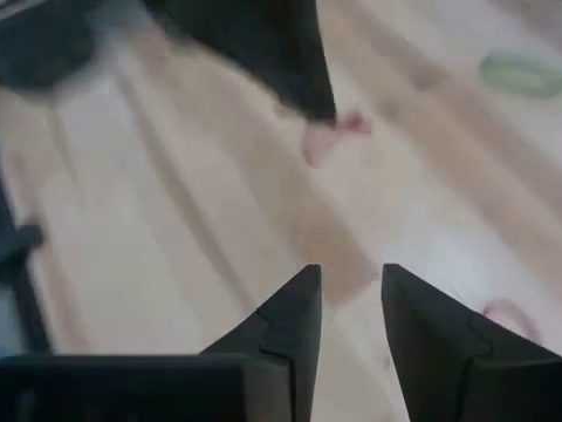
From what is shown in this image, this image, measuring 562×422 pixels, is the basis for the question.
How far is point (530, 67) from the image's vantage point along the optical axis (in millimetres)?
329

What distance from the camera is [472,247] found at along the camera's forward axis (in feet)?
0.889

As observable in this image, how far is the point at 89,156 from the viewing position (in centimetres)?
37.1

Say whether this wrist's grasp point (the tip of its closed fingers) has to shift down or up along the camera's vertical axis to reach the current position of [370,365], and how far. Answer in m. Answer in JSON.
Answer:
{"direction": "down", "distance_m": 0.084}

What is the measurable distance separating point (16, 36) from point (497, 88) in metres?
0.499

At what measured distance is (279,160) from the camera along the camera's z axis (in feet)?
1.094

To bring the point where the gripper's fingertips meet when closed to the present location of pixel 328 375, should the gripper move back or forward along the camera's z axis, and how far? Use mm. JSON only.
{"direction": "forward", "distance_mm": 146}

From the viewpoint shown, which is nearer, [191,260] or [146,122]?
[191,260]

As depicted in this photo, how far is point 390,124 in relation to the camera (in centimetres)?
32.9

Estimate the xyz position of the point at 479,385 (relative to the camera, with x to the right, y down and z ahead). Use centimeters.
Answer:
(2.9, 2.6, 5.3)

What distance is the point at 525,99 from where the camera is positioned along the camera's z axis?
31.7 centimetres

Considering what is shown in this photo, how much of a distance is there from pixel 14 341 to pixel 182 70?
278 millimetres

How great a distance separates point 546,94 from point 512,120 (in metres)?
0.043

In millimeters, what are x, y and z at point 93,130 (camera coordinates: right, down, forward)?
(-179, -77, 385)

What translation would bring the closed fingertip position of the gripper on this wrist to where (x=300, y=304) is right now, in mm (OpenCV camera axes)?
(-17, 0, -29)

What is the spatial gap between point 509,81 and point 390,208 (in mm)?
170

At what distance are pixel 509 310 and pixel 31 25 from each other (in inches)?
21.65

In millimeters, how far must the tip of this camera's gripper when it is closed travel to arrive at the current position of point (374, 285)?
175

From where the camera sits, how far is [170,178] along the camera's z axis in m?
0.345

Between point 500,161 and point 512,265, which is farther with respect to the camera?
point 500,161

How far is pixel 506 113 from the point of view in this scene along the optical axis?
1.030 ft

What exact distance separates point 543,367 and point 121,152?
0.378 meters

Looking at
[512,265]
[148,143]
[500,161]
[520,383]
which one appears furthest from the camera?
[148,143]

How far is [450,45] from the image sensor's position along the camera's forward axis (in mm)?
357

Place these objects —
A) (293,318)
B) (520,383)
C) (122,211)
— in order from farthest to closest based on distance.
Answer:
(122,211) → (293,318) → (520,383)

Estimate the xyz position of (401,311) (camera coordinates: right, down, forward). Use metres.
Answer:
(0.028, 0.023, 0.086)
